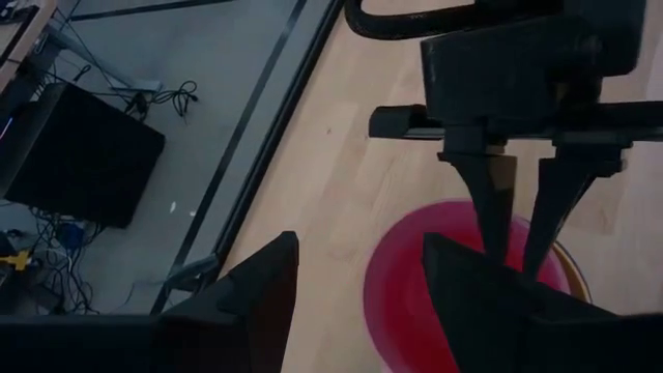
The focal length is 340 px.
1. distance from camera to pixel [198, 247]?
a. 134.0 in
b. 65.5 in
b
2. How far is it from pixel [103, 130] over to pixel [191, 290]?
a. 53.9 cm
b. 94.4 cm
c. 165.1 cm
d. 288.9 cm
c
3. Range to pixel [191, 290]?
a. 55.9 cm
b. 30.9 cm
a
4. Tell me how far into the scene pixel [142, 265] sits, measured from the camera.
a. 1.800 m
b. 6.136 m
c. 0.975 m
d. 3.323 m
a
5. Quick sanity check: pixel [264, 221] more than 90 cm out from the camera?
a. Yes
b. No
b
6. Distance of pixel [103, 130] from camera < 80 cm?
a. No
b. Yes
a
